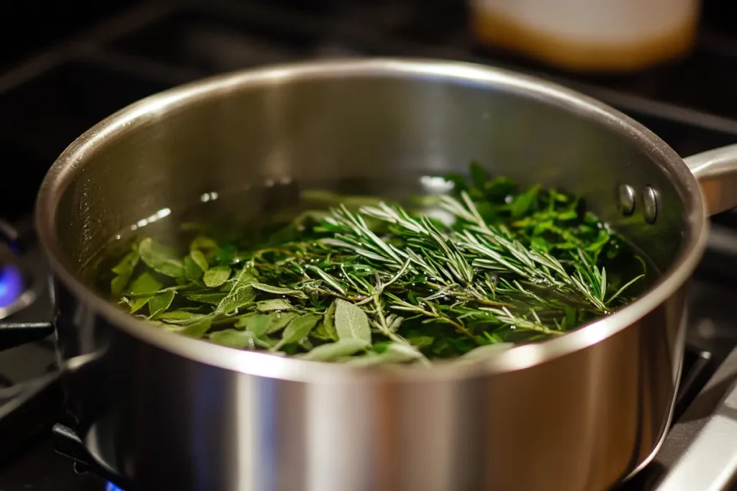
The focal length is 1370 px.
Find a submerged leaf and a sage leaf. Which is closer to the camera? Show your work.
Submerged leaf: pixel (160, 258), depth ≈ 47.5 cm
Sage leaf: pixel (389, 356), depth ≈ 38.8 cm
Depths: 38.8 < 47.5
Closer to the camera: sage leaf
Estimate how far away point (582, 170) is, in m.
0.495
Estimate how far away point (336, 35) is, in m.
0.670
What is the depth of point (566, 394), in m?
0.368
